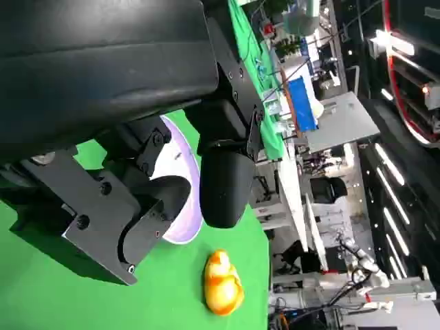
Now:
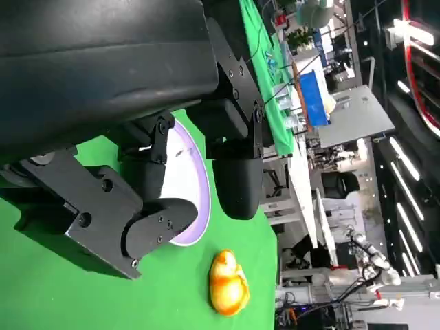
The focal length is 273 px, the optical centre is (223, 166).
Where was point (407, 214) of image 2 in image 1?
[393, 218]
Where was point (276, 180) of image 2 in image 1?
[265, 186]
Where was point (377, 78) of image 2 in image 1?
[362, 86]
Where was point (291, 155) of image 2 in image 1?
[280, 159]
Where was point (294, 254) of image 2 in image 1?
[284, 259]
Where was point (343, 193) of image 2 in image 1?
[331, 198]
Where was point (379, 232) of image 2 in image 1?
[366, 237]
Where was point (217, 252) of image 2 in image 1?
[211, 253]
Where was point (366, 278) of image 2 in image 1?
[356, 281]
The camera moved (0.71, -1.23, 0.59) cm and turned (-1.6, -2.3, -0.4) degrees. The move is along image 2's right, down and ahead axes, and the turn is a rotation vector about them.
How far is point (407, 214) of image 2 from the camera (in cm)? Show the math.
In image 1: (393, 218)
Lens distortion: small
Corrected for the turn = (393, 218) rotated by (1.6, 2.3, 0.4) degrees = (407, 213)
Parallax in y = 213 − 214 = -1 px, too small to triangulate
Depth ≈ 425.3 cm
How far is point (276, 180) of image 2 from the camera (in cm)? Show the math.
In image 1: (265, 186)
Lens distortion: small
Corrected for the turn = (265, 186) rotated by (1.6, 2.3, 0.4) degrees = (276, 179)
Parallax in y = 179 − 180 = -1 px, too small to triangulate
Depth ≈ 343.2 cm
